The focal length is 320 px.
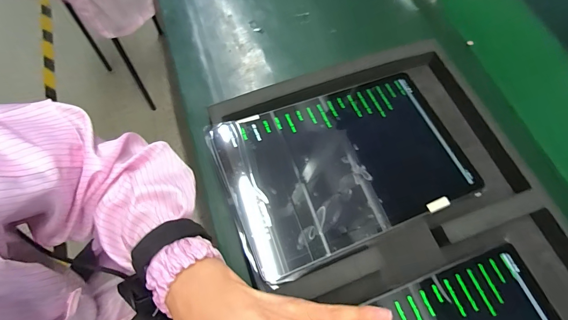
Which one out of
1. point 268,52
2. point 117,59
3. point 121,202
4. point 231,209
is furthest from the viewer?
point 117,59

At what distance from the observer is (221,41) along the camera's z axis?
0.444 metres

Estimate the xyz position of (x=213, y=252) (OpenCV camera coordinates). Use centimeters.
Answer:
(-5.7, 7.5, 25.9)

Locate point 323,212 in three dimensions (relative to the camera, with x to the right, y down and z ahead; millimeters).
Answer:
(39, 51, 314)

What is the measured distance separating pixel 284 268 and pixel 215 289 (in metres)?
0.076

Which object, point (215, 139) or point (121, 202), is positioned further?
point (215, 139)

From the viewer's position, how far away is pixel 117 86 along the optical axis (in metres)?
1.337

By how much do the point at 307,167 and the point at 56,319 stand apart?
267 mm

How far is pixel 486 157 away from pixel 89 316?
0.449m

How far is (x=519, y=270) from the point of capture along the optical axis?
0.304 metres

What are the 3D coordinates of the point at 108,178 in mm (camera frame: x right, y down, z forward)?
(-162, 17, 295)

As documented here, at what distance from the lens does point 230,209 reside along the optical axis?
310 millimetres

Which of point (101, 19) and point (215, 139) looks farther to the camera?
point (101, 19)

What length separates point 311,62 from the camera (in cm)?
44.4

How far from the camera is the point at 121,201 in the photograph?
27.9 cm

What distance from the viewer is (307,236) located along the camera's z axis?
0.303 meters

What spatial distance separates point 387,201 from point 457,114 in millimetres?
152

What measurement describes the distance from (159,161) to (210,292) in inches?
5.43

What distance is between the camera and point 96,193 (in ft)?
0.970

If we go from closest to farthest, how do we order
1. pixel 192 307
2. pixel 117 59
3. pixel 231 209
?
pixel 192 307 < pixel 231 209 < pixel 117 59

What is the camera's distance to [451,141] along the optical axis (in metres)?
0.365

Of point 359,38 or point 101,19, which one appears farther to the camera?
point 101,19

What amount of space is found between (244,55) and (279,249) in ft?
0.895
